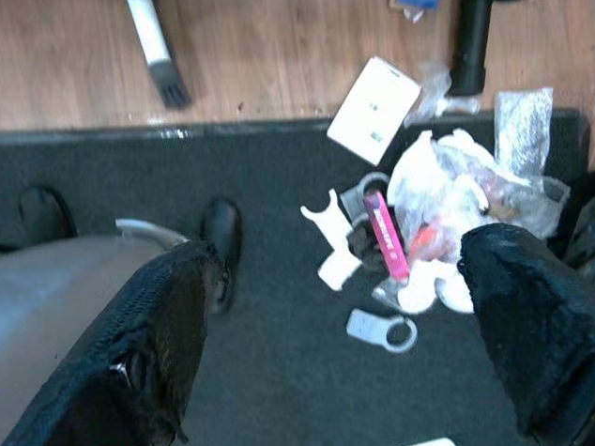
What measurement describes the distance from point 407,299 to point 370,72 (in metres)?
0.387

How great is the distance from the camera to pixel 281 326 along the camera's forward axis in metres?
0.713

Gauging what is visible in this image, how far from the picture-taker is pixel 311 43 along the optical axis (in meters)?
0.631

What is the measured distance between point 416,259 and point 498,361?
53.9 centimetres

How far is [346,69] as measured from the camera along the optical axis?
0.632 m

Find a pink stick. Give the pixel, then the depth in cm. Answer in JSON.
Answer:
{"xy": [385, 236], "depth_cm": 60.7}

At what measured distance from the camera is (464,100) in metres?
0.630

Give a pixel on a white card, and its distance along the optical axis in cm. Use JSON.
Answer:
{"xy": [375, 109], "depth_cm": 62.9}

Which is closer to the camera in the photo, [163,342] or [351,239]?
[163,342]

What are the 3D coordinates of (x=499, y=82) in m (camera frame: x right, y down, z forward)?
(0.342, -0.238, 0.637)

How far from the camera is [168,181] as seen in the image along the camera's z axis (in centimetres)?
66.1

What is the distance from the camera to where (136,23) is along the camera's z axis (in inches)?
23.17

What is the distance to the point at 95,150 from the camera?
2.121ft

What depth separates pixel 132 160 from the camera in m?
0.655

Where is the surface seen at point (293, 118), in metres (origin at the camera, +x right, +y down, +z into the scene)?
(-0.007, -0.172, 0.626)

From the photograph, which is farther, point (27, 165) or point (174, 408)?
point (27, 165)

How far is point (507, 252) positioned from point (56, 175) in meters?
0.742

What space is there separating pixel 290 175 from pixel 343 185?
9.4 cm
